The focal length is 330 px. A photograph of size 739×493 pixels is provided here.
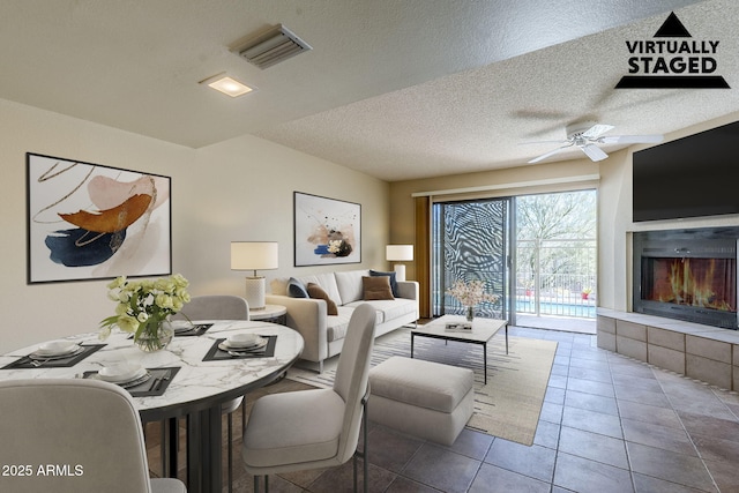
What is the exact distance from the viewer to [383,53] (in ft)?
5.56

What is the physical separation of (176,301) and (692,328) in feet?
14.7

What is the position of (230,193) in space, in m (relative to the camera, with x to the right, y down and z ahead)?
(-1.48, -0.56, 3.55)

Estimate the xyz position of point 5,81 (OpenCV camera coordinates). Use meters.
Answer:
(-2.07, -0.94, 1.90)

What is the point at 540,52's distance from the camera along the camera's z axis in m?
2.15

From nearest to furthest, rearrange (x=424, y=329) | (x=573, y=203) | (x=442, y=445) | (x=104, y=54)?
1. (x=104, y=54)
2. (x=442, y=445)
3. (x=424, y=329)
4. (x=573, y=203)

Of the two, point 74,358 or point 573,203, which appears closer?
point 74,358

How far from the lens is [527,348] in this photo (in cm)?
397

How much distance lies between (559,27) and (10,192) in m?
3.32

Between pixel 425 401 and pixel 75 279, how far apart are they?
2655mm

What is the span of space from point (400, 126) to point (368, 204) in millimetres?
2384

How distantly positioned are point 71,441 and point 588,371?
3877 mm

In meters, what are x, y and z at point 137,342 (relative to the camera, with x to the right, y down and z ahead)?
(-0.97, 0.40, 1.41)

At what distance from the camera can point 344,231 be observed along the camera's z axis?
5129mm

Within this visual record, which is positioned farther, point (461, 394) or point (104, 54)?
point (461, 394)

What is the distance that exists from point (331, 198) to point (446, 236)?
226 cm

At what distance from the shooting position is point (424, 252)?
5.99 meters

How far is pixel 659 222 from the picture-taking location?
3.86 meters

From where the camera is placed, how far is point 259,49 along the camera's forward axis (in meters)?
1.62

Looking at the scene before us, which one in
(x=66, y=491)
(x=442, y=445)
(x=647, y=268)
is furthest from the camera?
(x=647, y=268)

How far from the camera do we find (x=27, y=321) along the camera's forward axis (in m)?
2.26

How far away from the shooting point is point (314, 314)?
3150 millimetres
